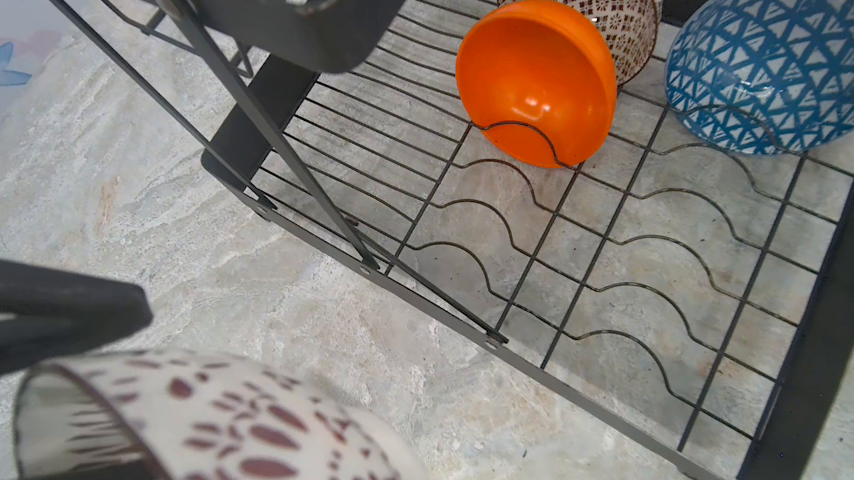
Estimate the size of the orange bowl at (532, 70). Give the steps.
Physical span ≈ 11.0 cm
Opposite edges: (536, 0), (536, 165)
Apparent span = 165 - 0 = 165 px
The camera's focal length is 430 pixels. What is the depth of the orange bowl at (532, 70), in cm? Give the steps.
Depth = focal length * physical span / apparent span = 430 * 11.0 / 165 = 28.7 cm
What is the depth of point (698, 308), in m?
0.291
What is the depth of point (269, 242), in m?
0.371
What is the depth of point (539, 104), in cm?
31.3
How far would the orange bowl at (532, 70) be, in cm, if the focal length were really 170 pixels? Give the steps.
Depth = focal length * physical span / apparent span = 170 * 11.0 / 165 = 11.3 cm
